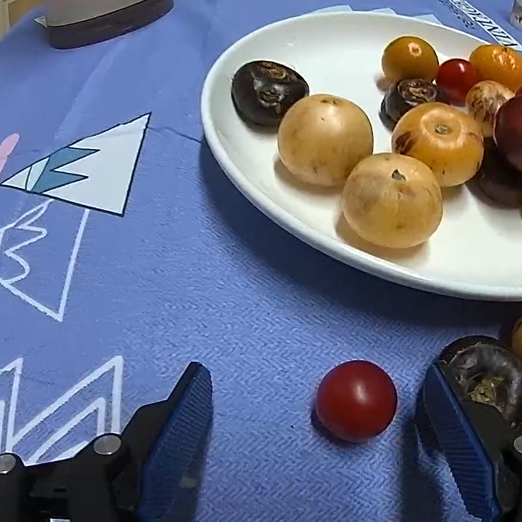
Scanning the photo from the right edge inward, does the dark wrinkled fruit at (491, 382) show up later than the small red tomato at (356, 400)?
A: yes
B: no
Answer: B
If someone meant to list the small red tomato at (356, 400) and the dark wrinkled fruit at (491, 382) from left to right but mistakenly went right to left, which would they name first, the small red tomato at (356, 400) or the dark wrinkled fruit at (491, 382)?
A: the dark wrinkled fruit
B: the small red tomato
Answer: A
